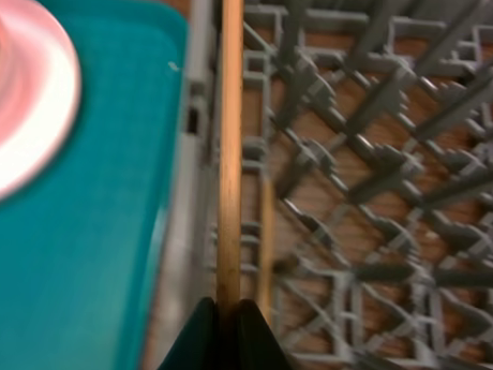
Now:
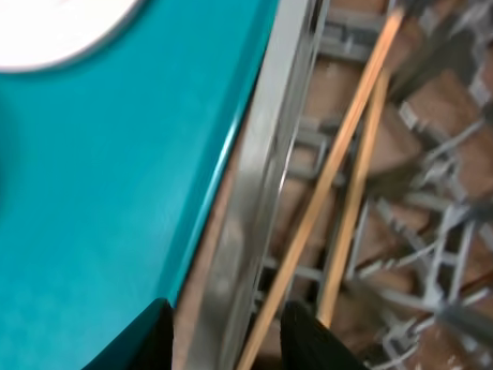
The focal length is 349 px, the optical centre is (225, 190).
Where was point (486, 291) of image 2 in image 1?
[385, 337]
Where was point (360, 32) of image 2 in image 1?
[248, 152]
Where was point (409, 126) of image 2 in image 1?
[299, 216]
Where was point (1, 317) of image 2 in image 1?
out of view
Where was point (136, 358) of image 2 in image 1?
on the gripper
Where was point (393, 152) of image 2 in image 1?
[292, 239]
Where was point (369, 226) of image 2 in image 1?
[287, 304]
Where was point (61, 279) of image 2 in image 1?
out of view
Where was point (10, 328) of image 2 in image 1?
out of view
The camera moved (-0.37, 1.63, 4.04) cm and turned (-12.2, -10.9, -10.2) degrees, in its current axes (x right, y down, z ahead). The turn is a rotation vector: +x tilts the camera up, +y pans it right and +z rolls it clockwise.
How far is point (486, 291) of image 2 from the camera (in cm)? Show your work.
Same point in image 1: (385, 337)
Lens distortion: small
Corrected for the turn = (385, 337) rotated by (12.2, 10.9, 10.2) degrees = (433, 298)
Parallax in x = 433 - 486 = -53 px
Pixels from centre = 433 - 225 = 208 px
Depth = (focal length * move right - pixels from centre * move ahead) / parallax = (349 * (-0.37) - 208 * 4.04) / (-53) = (-129.13 - 840.32) / (-53) = -969.45 / (-53) = 18.3 cm
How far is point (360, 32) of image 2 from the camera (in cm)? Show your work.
Same point in image 1: (248, 152)
Lens distortion: small
Corrected for the turn = (248, 152) rotated by (12.2, 10.9, 10.2) degrees = (333, 83)
Parallax in y = 83 - 32 = 51 px
Pixels from centre = 83 - 190 = -107 px
Depth = (focal length * move down - pixels from centre * move ahead) / parallax = (349 * 1.63 - (-107) * 4.04) / 51 = (568.87 - (-432.28)) / 51 = 1001.15 / 51 = 19.6 cm
